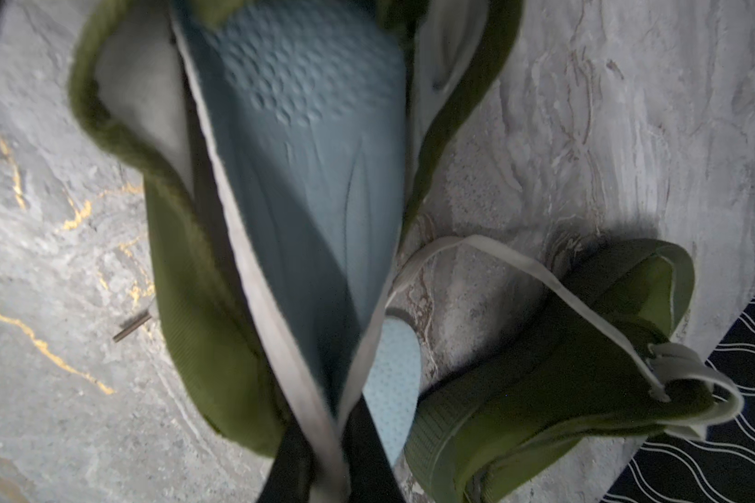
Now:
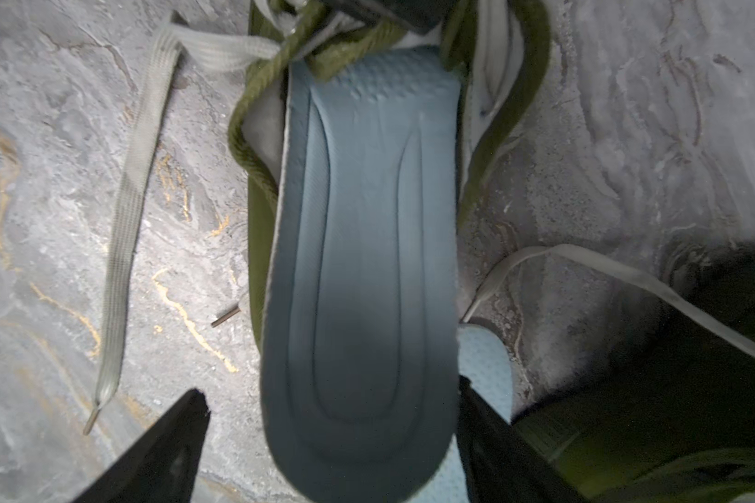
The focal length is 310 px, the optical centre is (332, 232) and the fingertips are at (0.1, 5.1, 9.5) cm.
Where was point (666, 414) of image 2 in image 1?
[542, 387]
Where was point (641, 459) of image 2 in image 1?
[521, 429]
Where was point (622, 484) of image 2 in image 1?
[508, 451]
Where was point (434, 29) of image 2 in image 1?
out of view
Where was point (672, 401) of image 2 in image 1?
[547, 375]
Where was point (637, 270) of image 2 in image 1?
[530, 259]
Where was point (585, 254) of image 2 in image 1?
[490, 244]
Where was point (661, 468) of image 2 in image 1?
[536, 436]
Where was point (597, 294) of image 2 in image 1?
[496, 280]
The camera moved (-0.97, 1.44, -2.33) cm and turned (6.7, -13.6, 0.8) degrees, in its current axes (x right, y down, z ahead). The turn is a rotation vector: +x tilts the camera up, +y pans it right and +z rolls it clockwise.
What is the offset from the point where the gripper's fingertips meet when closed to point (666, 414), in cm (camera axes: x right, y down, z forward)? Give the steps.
In image 1: (542, 387)
Lens distortion: small
Without the rotation = (542, 387) rotated by (-6.7, 13.6, -0.8) degrees = (702, 477)
Shift in y = 477 - 414 = 63 px
Pixels from centre = 477 - 232 = 245 px
Depth = (focal length × move down - pixels from centre × move ahead) / shift = (310 × 1.44 - 245 × (-2.33)) / 63 = (446.4 - (-570.85)) / 63 = 1017.25 / 63 = 16.1 cm
Right of the camera ≈ 17.4 cm
Down from the camera ≈ 8.8 cm
Offset = (right, down, depth) - fingertips = (17.4, 8.8, 16.1) - (0.1, 5.1, 9.5) = (17.3, 3.7, 6.6) cm
If I closed now, would that point be between the fingertips? no
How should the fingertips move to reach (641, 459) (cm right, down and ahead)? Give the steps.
In image 1: (521, 429)
Lens distortion: small
Without the rotation = (521, 429) rotated by (-6.7, 13.6, -0.8) degrees = (675, 534)
Shift in y = 534 - 459 = 75 px
Pixels from centre = 534 - 232 = 302 px
Depth = (focal length × move down - pixels from centre × move ahead) / shift = (310 × 1.44 - 302 × (-2.33)) / 75 = (446.4 - (-703.66)) / 75 = 1150.06 / 75 = 15.3 cm
Right of the camera ≈ 15.3 cm
Down from the camera ≈ 10.5 cm
Offset = (right, down, depth) - fingertips = (15.3, 10.5, 15.3) - (0.1, 5.1, 9.5) = (15.2, 5.4, 5.8) cm
If I closed now, would that point be between the fingertips? no
